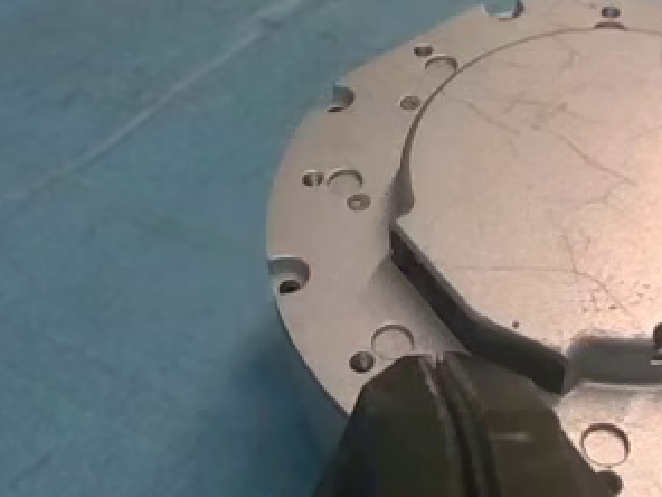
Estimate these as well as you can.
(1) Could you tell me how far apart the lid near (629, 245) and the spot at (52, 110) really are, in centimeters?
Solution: 13.6cm
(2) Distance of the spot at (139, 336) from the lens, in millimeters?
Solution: 153mm
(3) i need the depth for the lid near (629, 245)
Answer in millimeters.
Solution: 109mm
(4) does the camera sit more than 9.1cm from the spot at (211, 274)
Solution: yes
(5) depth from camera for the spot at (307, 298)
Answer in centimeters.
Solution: 11.6cm
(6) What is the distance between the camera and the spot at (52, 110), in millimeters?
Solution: 197mm
